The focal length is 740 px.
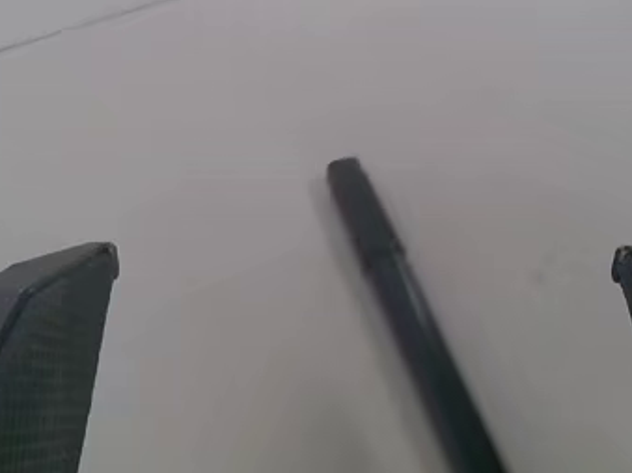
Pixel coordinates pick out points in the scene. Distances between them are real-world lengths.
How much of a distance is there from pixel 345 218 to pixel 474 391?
0.051 m

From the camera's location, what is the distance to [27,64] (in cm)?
22.8

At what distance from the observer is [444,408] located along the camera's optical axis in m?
0.150

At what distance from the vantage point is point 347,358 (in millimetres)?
162

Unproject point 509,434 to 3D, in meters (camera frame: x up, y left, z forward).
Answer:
(-0.040, -0.039, 0.150)

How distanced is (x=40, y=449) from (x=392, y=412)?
0.092 metres

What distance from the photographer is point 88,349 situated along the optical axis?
0.296 feet

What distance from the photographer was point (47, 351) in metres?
0.076

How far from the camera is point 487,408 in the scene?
0.504 ft

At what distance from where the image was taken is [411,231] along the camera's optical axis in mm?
183

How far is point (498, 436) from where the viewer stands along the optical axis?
0.150 m

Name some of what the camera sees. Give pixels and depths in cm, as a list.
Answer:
- marker (440, 397): 15.1 cm

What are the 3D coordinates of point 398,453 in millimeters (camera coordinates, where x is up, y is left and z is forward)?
(-43, -16, 148)
